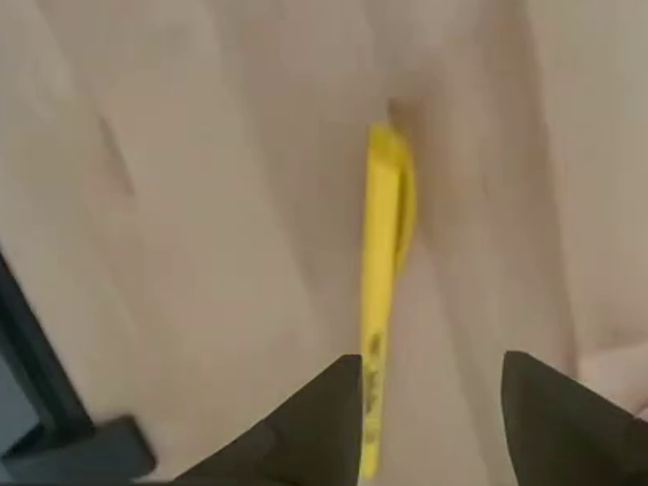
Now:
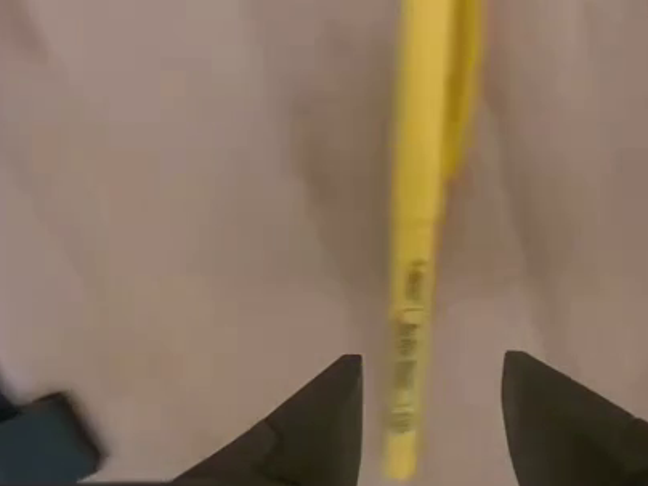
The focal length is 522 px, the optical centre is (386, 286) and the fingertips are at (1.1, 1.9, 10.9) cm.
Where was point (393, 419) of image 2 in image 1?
[366, 432]
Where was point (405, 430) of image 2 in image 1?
[372, 441]
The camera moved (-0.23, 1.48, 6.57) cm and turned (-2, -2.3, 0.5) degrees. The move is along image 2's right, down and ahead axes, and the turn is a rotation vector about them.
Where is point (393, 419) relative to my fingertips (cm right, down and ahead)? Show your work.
Match in image 1: (366, 432)
Lens distortion: small
Without the rotation = (366, 432) rotated by (2, 2.3, -0.5) degrees = (388, 413)
Parallax in y = 413 - 419 = -6 px, too small to triangulate
Estimated depth: about 14.0 cm
Right of the camera = (x - centre x) * depth / focal length = (393 - 386) * 14.0 / 522 = 0.2 cm
Down from the camera = (y - centre y) * depth / focal length = (419 - 286) * 14.0 / 522 = 3.6 cm
From the fingertips = (right, down, depth) - fingertips = (0.2, 3.6, 14.0) - (1.1, 1.9, 10.9) = (-0.9, 1.7, 3.1) cm
Between the fingers? no
